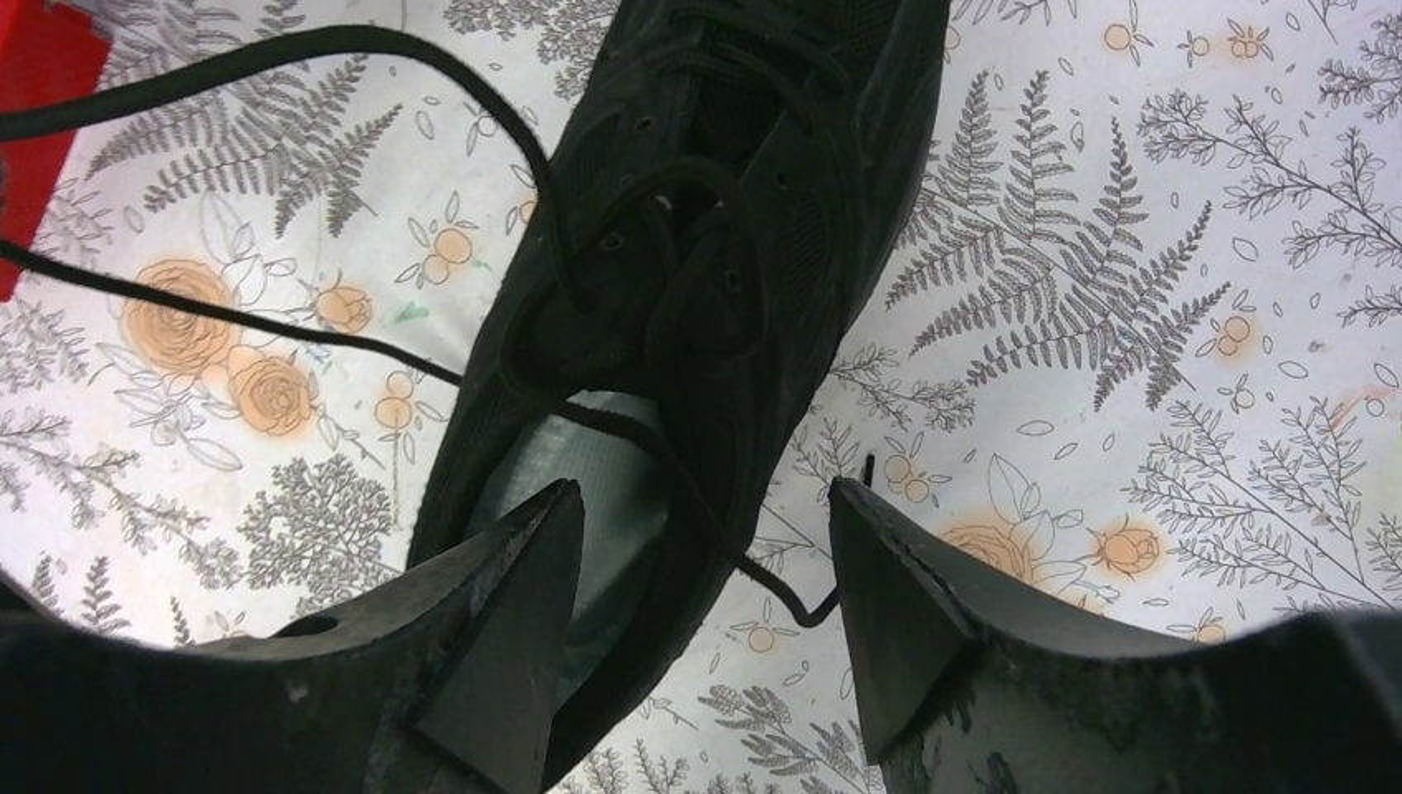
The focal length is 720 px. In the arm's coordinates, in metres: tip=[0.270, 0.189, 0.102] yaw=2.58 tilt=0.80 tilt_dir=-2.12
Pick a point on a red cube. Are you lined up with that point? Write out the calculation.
Red cube: pixel (50, 45)
Where the gripper would land if lowered vertically: (704, 488)
Offset right in the picture: about -0.204 m
Offset up in the picture: about 0.126 m
Picture right, in the arm's axes = (cos(yaw), sin(yaw)) = (cos(2.58), sin(2.58)) = (-0.846, 0.533)
Picture up, in the arm's axes = (-sin(yaw), cos(yaw)) = (-0.533, -0.846)
Move = offset right * picture right + offset up * picture up = -0.204 * (-0.846, 0.533) + 0.126 * (-0.533, -0.846) = (0.105, -0.215) m
Target = tip + move = (0.270, 0.189) + (0.105, -0.215) = (0.375, -0.026) m
Distance to move = sqrt(0.105^2 + (-0.215)^2) = 0.239 m
Lined up (within 0.02 m)? 0.239 >= 0.02, so no
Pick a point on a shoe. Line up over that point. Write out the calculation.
Shoe: pixel (738, 166)
Where the gripper would land if lowered vertically: (704, 488)
Offset right in the picture: about 0.007 m
Offset up in the picture: about 0.071 m
Picture right, in the arm's axes = (cos(yaw), sin(yaw)) = (cos(2.58), sin(2.58)) = (-0.846, 0.533)
Picture up, in the arm's axes = (-sin(yaw), cos(yaw)) = (-0.533, -0.846)
Move = offset right * picture right + offset up * picture up = 0.007 * (-0.846, 0.533) + 0.071 * (-0.533, -0.846) = (-0.044, -0.056) m
Target = tip + move = (0.270, 0.189) + (-0.044, -0.056) = (0.226, 0.133) m
Distance to move = sqrt((-0.044)^2 + (-0.056)^2) = 0.071 m
Lined up before the move (within 0.02 m)? 0.071 >= 0.02, so no
